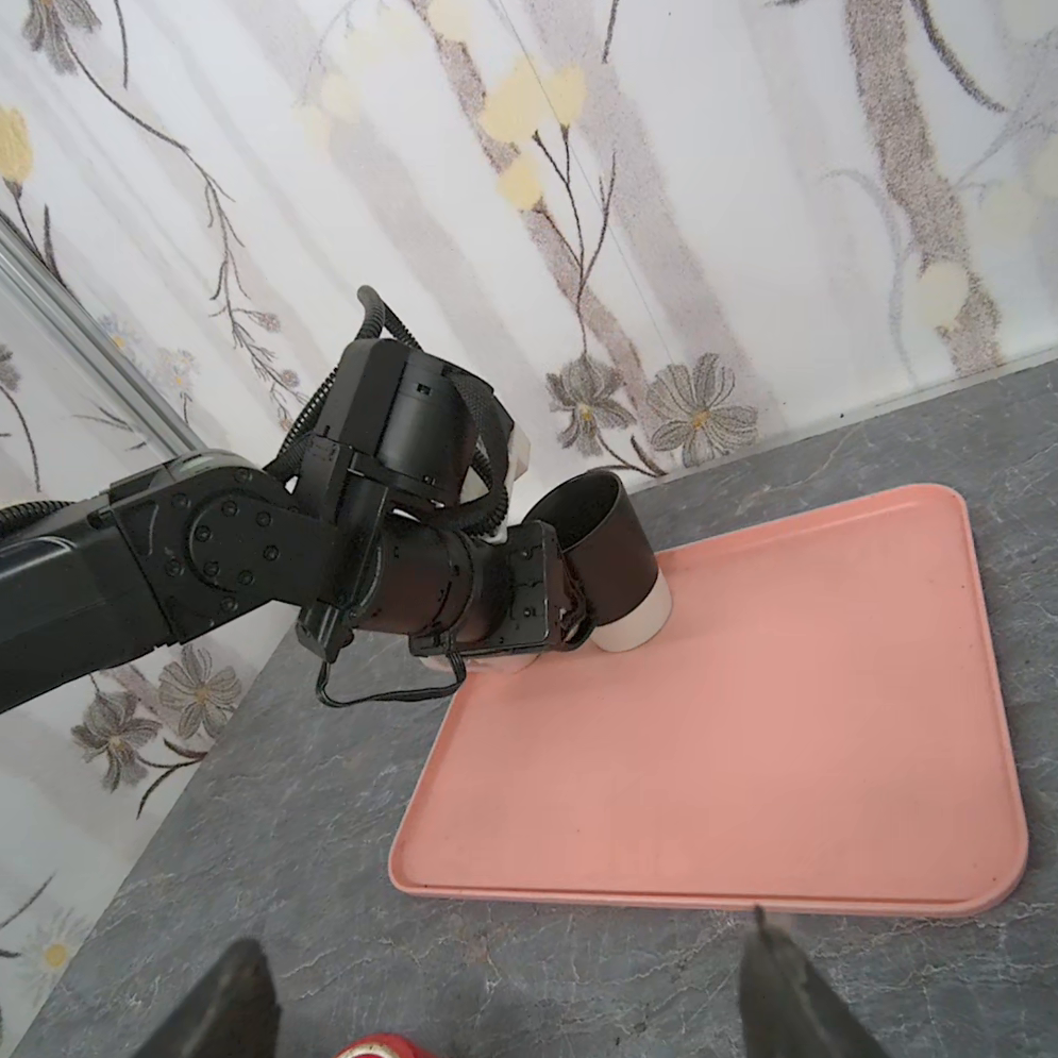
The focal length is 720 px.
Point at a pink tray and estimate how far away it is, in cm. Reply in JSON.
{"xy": [775, 759], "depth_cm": 40.0}
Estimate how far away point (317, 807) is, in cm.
63.0
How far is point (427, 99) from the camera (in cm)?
58.0
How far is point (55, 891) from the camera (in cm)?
73.5
